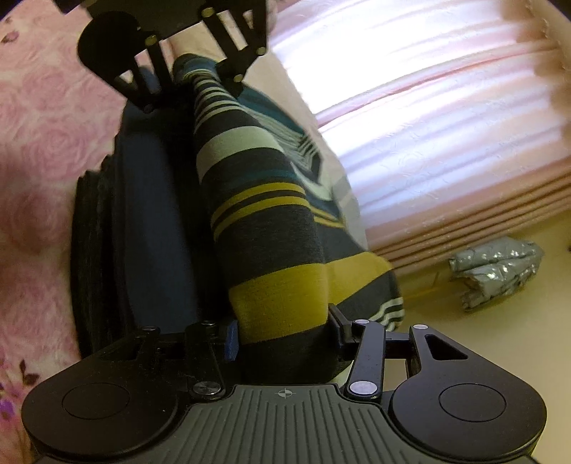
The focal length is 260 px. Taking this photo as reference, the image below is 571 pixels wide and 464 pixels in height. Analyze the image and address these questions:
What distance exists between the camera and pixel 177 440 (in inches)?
1.53

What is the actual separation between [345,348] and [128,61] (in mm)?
233

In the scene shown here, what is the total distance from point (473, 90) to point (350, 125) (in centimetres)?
92.0

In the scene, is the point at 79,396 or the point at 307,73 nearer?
the point at 79,396

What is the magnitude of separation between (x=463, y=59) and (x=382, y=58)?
0.568m

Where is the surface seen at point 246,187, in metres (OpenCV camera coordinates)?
(-0.017, -0.026, 0.118)

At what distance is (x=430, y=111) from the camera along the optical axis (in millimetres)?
1355

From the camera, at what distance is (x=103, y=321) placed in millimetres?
204

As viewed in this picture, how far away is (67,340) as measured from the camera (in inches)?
8.55

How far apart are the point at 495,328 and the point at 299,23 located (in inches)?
99.61

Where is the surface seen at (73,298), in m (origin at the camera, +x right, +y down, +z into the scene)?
(-0.252, 0.063, 0.243)

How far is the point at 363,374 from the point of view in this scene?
6.3 centimetres

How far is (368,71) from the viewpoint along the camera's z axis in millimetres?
1404

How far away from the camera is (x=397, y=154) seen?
1.525 m

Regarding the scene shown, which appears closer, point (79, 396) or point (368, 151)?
point (79, 396)

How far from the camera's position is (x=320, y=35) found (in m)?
1.400

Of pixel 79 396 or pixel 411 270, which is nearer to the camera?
pixel 79 396

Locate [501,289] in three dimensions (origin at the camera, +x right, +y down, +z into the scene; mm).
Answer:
(1584, 316, 1439)

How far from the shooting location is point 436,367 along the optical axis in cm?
6.0

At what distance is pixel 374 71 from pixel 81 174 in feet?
5.688

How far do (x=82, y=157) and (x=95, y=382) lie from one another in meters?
0.431
